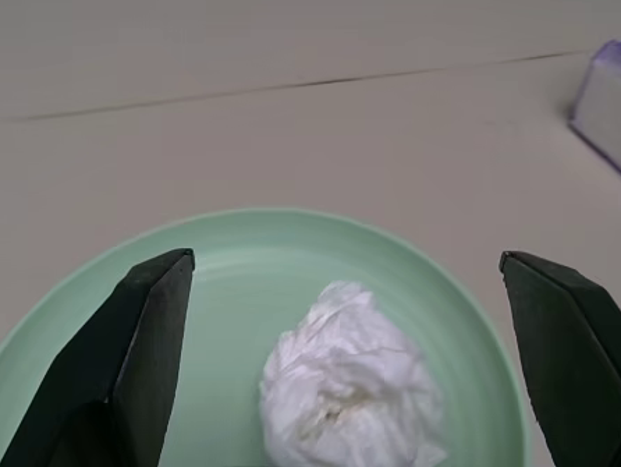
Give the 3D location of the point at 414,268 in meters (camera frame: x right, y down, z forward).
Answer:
(0.043, 0.014, 0.229)

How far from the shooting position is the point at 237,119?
1.226ft

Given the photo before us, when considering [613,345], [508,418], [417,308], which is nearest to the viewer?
[613,345]

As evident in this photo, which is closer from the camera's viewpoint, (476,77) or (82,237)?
(82,237)

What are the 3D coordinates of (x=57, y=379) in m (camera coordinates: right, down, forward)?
(-0.036, 0.021, 0.078)

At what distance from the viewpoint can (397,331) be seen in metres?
0.181

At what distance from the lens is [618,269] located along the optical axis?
26.8 cm

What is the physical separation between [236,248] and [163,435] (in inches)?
6.38

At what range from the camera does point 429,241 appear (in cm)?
28.4

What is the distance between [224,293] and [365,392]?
10.4 centimetres

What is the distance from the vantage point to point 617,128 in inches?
12.45

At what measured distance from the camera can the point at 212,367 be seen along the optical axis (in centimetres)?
22.8

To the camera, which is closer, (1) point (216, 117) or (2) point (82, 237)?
(2) point (82, 237)

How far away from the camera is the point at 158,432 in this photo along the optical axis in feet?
0.311

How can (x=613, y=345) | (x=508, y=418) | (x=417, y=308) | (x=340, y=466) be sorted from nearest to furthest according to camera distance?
(x=613, y=345) → (x=340, y=466) → (x=508, y=418) → (x=417, y=308)

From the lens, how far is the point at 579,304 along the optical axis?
0.304 ft

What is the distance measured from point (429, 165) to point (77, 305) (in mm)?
211

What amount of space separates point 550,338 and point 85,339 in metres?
0.080

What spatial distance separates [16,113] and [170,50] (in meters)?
0.134

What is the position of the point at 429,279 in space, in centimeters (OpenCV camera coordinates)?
(4.9, 1.9, 22.5)

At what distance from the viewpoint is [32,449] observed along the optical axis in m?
0.068

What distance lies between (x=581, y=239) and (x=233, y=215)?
0.178m

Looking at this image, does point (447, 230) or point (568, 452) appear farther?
point (447, 230)
